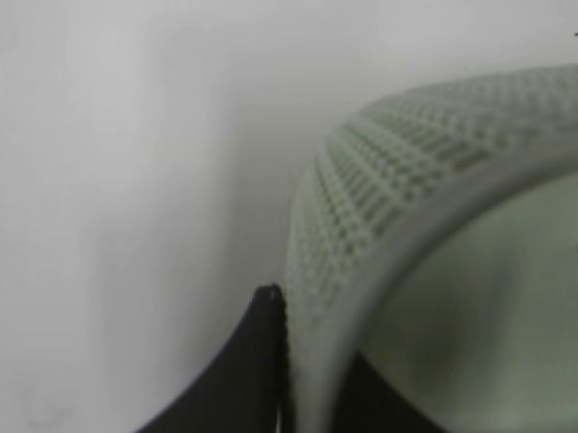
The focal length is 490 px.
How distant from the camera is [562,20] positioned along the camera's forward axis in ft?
0.532

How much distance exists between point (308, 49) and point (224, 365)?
104 millimetres

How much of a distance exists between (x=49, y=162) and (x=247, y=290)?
0.077m

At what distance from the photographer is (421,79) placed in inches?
6.32

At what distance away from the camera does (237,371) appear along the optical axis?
82 mm

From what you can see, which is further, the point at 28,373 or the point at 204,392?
the point at 28,373

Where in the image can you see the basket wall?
[397, 169]

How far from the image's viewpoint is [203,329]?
0.177m

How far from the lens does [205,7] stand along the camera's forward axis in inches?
5.63

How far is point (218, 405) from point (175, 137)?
100 mm

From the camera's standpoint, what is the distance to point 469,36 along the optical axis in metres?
0.159

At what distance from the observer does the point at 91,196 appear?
0.155 meters

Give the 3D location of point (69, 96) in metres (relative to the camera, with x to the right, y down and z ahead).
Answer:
(-0.065, -0.036, 0.145)

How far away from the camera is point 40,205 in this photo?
6.04 inches

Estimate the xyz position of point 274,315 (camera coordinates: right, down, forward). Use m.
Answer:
(-0.003, 0.020, 0.102)

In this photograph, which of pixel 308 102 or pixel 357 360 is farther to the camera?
pixel 308 102

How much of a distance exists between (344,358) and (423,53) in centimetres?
11.0
